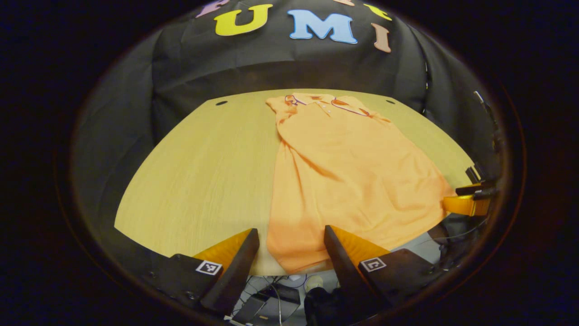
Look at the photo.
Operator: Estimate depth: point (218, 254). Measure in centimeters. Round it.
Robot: 8
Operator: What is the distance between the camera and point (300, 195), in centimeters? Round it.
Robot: 19
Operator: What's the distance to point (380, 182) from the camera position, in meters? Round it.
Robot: 0.19
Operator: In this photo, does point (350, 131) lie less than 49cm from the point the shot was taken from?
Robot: yes
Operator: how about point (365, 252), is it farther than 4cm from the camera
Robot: yes
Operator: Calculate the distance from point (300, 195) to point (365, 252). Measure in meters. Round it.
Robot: 0.12
